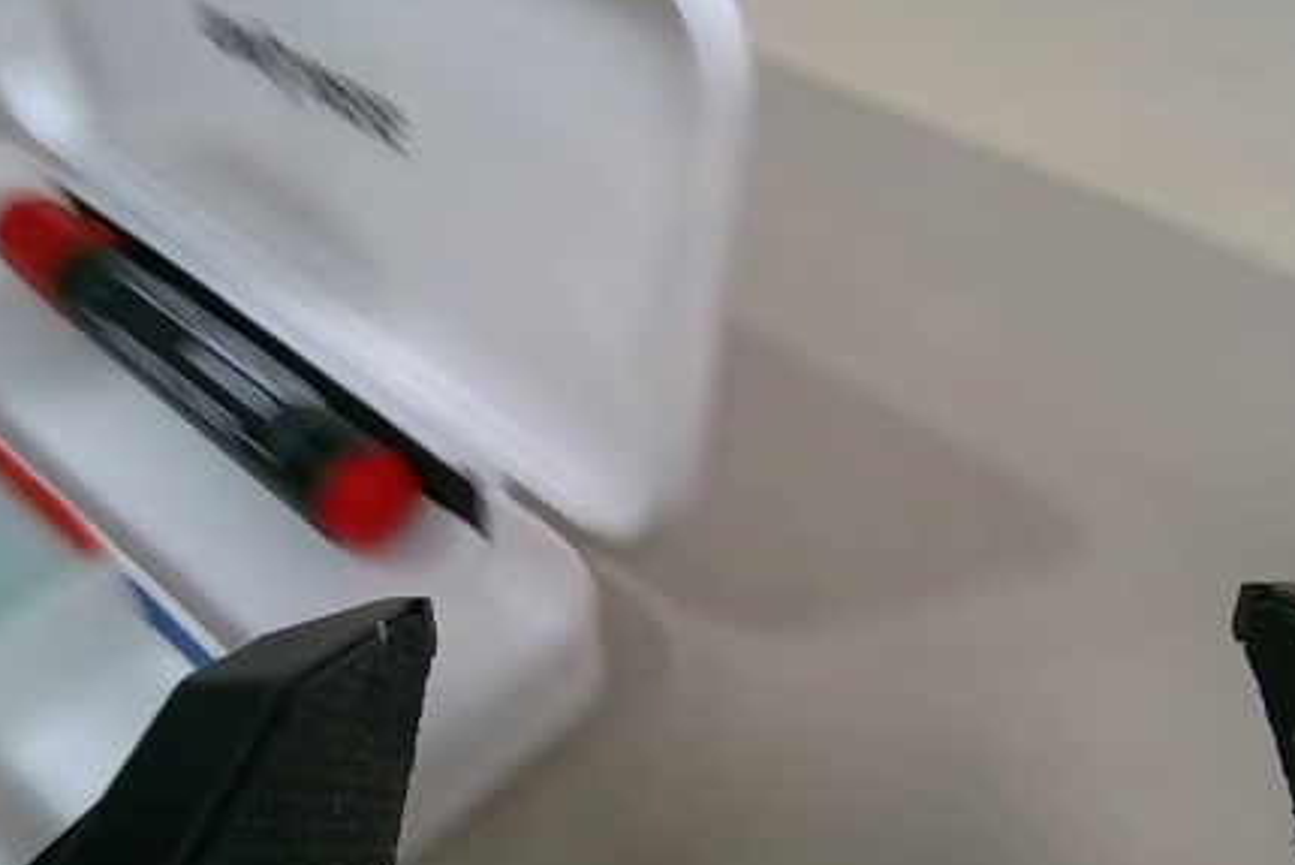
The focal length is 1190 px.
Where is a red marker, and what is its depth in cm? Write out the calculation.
Location: (221, 381)
Endpoints: (173, 405), (230, 331)
Size in pixels = √((230 − 173)² + (405 − 331)²) = 93 px
Real size ≈ 1.7 cm
Distance from the camera = focal length × real size ÷ size in pixels = 1190 × 1.7 ÷ 93 = 21.8 cm
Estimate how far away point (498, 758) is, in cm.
17.2
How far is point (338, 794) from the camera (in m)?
0.080
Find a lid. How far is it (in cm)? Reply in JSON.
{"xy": [353, 125], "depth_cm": 19.3}
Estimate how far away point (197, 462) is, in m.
0.220
